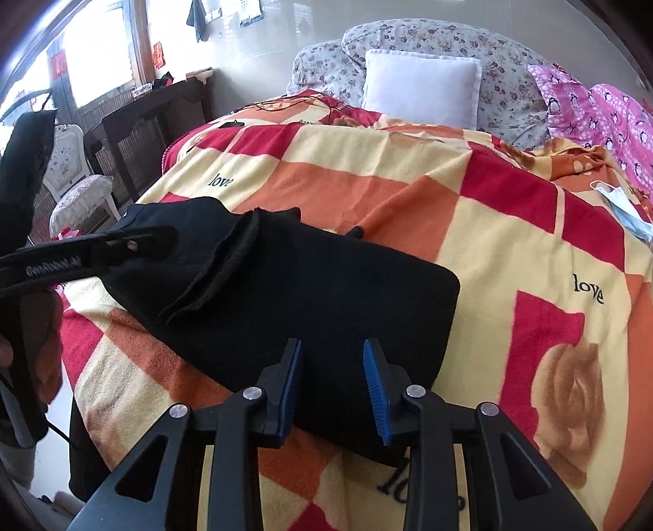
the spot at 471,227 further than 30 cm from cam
no
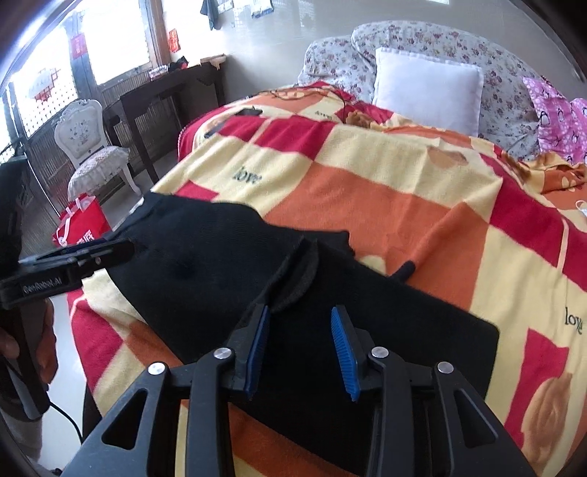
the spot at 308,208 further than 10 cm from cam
yes
